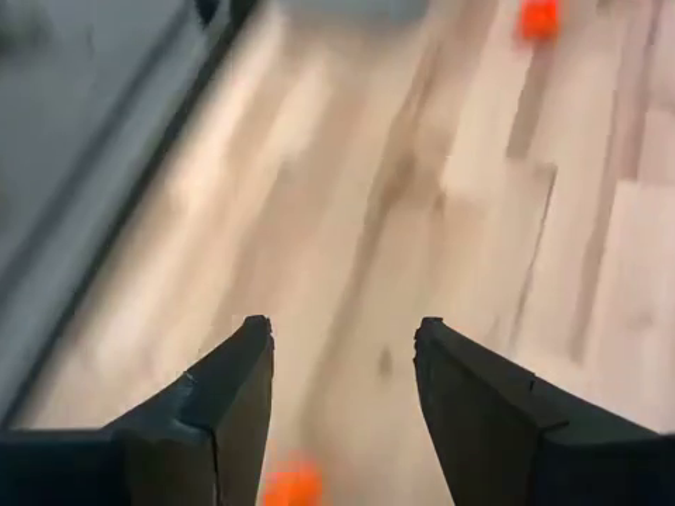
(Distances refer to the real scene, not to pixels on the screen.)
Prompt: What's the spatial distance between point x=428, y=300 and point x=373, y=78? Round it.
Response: It comes to 24 cm.

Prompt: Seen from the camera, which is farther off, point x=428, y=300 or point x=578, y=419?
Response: The more distant is point x=428, y=300.

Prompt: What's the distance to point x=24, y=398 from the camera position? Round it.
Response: About 37 cm from the camera.

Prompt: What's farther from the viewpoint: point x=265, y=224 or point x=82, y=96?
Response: Point x=82, y=96 is further away.

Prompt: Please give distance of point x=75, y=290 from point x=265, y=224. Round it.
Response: My estimate is 19 cm.

